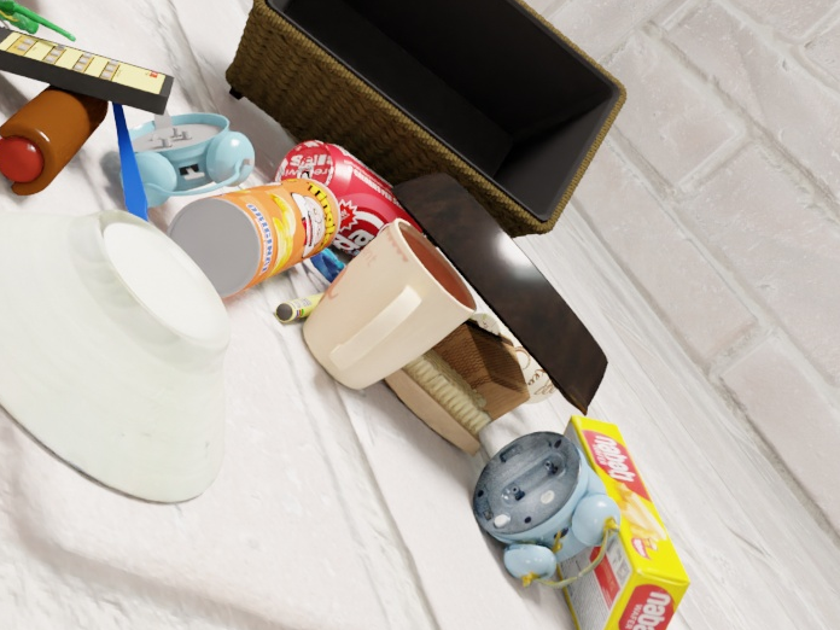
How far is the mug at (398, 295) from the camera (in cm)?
76.6
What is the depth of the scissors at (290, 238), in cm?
89.5
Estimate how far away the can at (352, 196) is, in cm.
98.7
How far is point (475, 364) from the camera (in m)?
0.922
